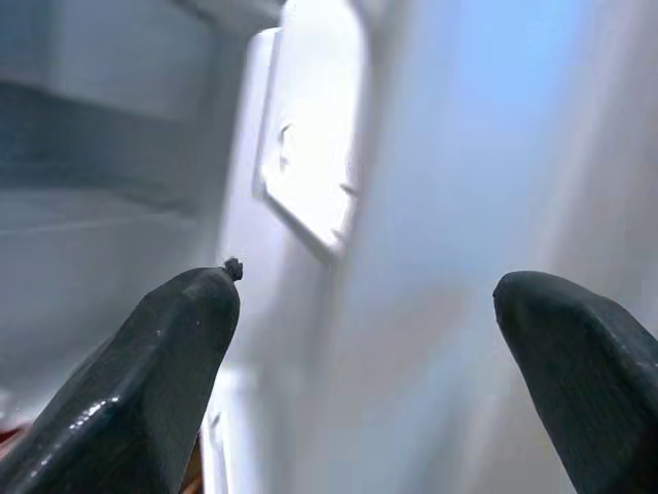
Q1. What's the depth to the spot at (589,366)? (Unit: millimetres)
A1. 69 millimetres

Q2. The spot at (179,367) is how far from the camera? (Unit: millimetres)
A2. 67 millimetres

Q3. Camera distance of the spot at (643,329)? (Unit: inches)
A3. 2.6 inches

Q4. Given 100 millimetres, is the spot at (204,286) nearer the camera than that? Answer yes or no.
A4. yes

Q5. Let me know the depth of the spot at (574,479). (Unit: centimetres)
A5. 7.4 centimetres

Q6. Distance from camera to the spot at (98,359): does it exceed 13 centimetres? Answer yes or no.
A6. no

